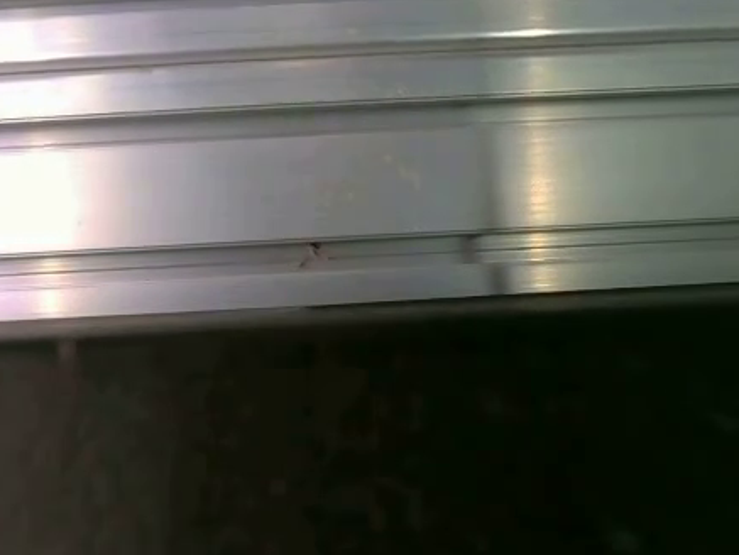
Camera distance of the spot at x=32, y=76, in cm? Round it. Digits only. 19
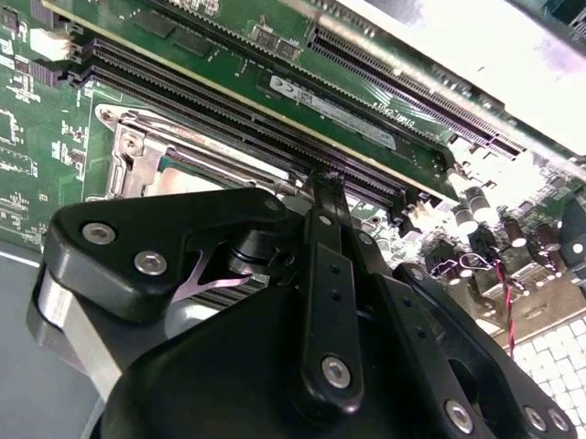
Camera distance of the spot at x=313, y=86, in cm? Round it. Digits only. 12
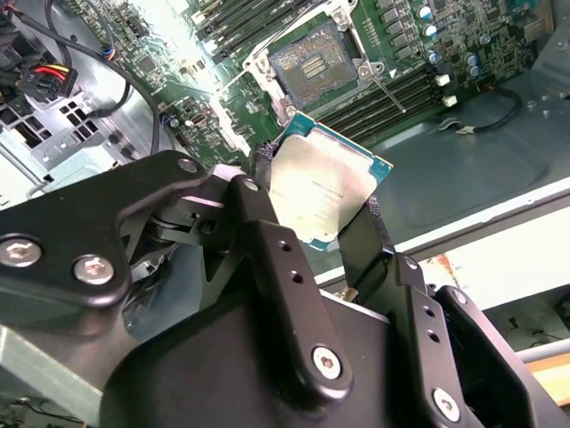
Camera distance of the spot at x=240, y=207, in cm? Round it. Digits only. 10
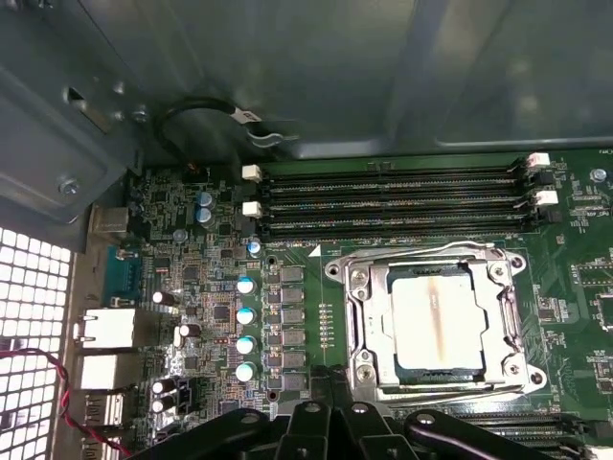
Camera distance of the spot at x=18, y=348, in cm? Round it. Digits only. 14
